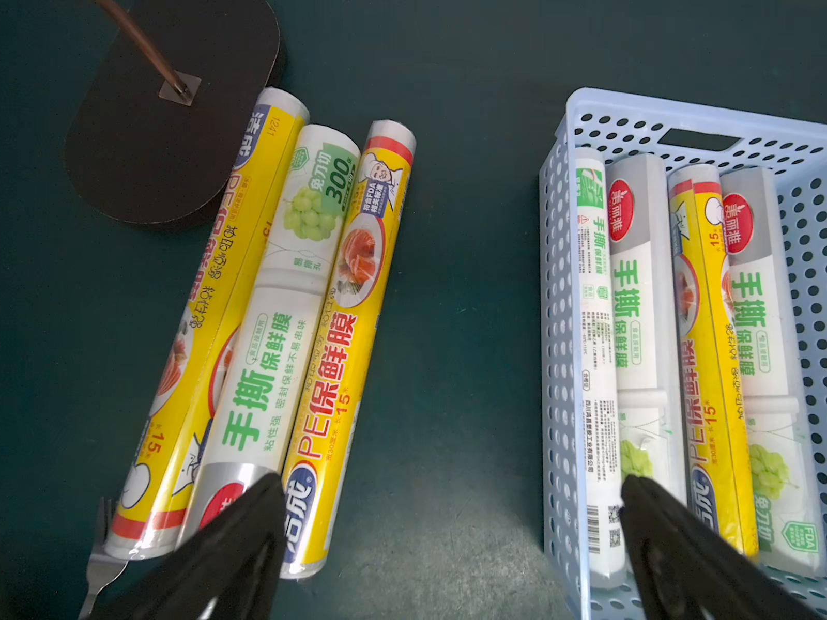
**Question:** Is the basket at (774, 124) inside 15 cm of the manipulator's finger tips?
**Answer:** No

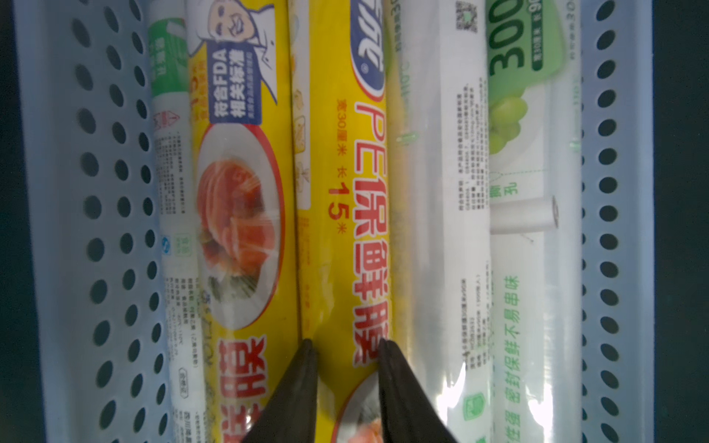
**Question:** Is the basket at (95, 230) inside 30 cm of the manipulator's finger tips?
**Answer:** Yes

